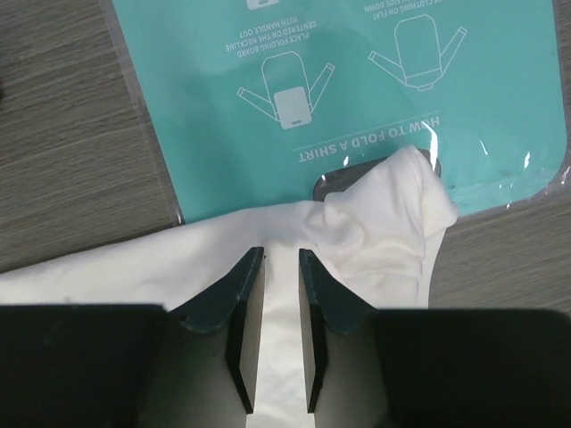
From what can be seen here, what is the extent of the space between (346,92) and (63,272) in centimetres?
21.5

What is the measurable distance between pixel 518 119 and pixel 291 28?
0.154m

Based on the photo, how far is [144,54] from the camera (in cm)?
20.6

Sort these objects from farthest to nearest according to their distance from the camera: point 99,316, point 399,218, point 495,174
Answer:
point 495,174 → point 399,218 → point 99,316

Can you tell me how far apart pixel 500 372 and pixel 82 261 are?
24.8 centimetres

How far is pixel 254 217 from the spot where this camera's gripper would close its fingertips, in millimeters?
75

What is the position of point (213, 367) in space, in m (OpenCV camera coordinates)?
(-0.013, 0.028, 0.064)

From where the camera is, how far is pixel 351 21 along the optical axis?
206 mm

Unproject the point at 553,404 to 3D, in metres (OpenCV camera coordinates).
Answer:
(0.023, 0.016, 0.030)

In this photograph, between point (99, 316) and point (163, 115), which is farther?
point (163, 115)

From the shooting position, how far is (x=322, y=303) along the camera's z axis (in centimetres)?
9.0

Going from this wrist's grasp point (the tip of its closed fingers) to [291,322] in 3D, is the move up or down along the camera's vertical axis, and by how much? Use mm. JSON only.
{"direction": "down", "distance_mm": 57}

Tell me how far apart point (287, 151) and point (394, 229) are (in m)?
0.081

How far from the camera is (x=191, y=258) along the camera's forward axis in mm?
226

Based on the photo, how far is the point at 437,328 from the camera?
0.111 ft

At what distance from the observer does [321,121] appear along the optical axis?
0.216 metres

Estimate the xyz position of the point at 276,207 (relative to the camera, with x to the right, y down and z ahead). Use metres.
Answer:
(-0.007, -0.004, 0.221)

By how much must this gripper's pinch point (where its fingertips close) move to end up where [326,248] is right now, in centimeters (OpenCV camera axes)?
(2.8, 0.4, 6.8)

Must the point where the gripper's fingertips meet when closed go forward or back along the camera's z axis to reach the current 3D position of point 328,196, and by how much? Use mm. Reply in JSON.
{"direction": "forward", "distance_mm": 62}

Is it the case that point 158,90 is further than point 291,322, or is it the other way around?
point 291,322

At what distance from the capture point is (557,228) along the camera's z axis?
235mm

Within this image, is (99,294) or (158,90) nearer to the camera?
(158,90)

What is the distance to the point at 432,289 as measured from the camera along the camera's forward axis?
0.239 metres

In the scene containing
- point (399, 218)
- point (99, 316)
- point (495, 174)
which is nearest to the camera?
point (99, 316)

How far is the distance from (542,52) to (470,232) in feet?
0.390

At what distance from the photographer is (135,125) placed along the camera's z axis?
0.700 feet

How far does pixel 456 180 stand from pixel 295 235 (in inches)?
4.36
